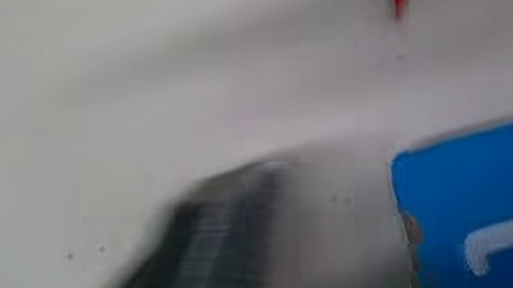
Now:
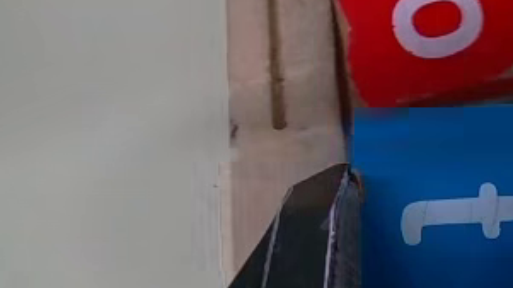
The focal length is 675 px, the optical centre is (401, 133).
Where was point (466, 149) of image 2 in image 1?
moved
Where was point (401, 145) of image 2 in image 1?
moved
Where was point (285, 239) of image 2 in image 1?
on the gripper
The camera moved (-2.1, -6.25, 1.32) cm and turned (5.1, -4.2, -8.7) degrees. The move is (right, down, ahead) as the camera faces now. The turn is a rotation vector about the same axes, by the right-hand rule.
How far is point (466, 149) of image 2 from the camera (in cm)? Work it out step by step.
In image 1: it moved, so can't triangulate
Depth ≈ 9.7 cm
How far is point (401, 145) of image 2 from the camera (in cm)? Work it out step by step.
In image 1: it moved, so can't triangulate
Depth ≈ 9.8 cm
